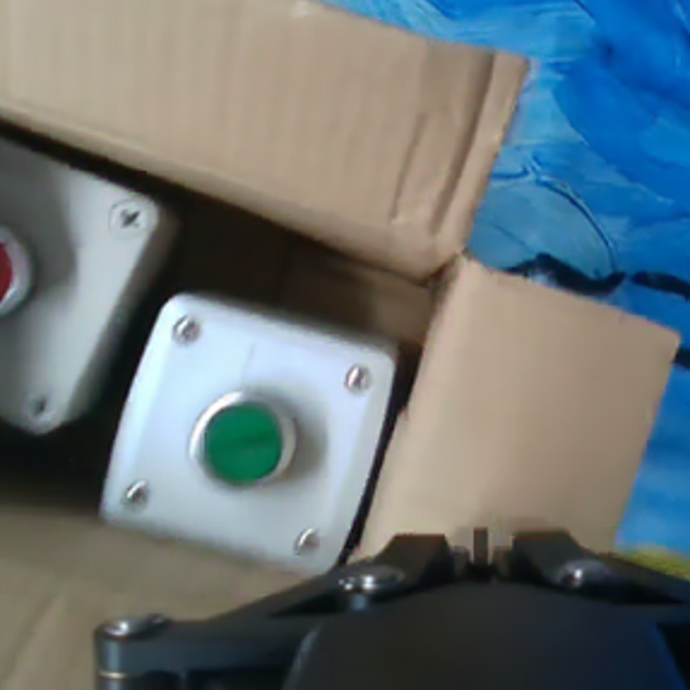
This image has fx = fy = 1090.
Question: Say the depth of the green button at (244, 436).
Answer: The camera is 31.6 cm from the green button at (244, 436).

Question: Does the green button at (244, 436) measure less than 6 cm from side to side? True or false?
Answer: True

